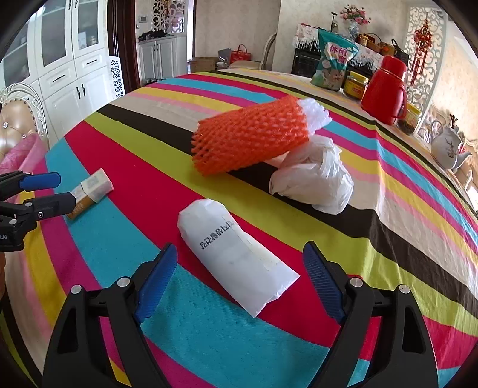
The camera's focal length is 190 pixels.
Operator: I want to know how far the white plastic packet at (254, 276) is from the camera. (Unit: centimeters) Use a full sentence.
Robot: The white plastic packet at (254, 276) lies at roughly 11.1 cm from the camera.
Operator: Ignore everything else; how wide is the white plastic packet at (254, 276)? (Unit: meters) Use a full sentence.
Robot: The white plastic packet at (254, 276) is approximately 0.039 m in width.
